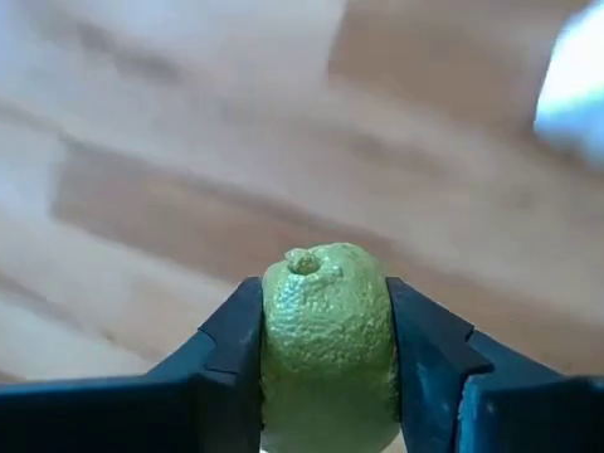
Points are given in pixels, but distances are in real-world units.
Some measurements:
Can you measure pixel column 290, row 258 to pixel column 20, row 106?
163 millimeters
Can you measure pixel column 316, row 53 to pixel column 442, row 259?
99 millimeters
Can you measure pixel column 205, row 190 to pixel column 560, row 127?
142 millimeters
Which one is more in the foreground, pixel column 290, row 258 or pixel column 560, row 127?
pixel column 290, row 258
Give me the range from the camera to pixel column 316, row 53.
163 millimeters
